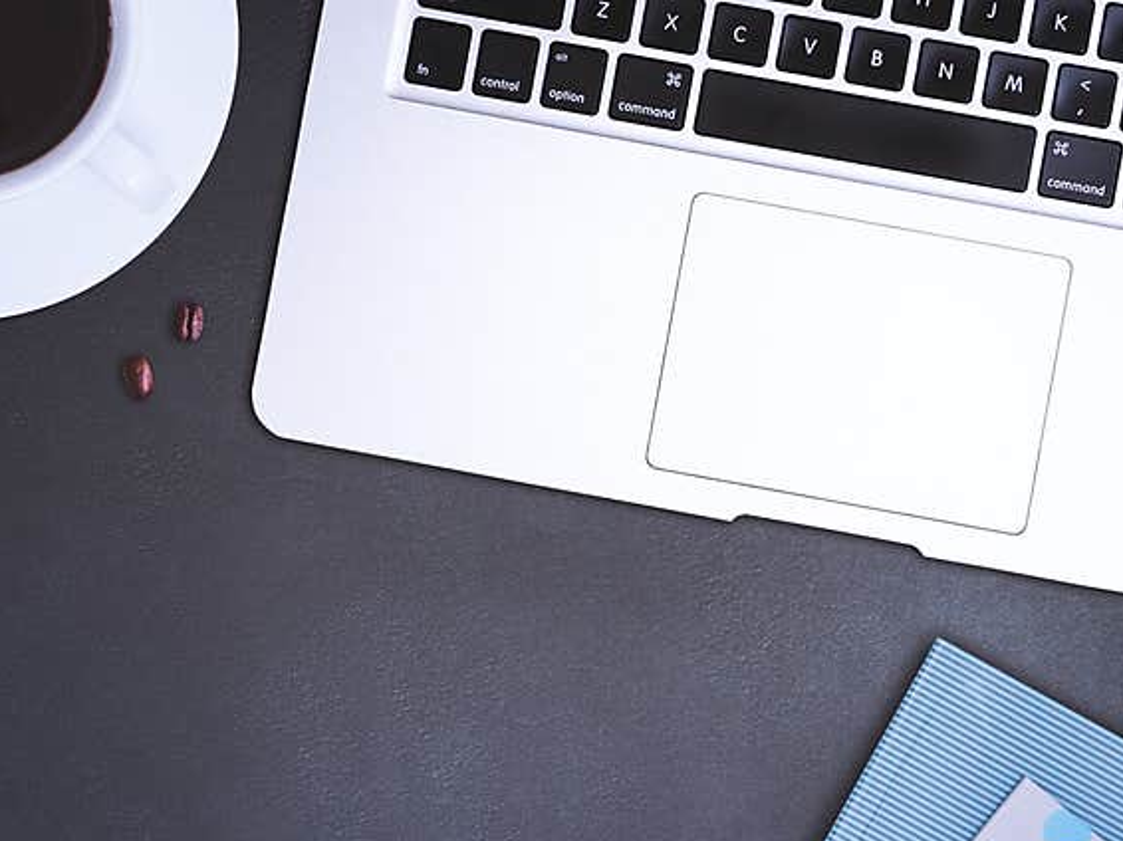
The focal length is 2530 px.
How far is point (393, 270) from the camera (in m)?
0.71
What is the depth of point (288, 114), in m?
0.72
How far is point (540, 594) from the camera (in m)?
0.74
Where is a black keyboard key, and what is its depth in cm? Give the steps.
Position in the image: (864, 129)
Edges: (701, 102), (1030, 161)
Span in the image = √((1030 - 701)² + (161 - 102)²) = 334 px
Actual span ≈ 9.2 cm
Depth = focal length × actual span / span in the image = 2530 × 9.2 / 334 = 69.7 cm
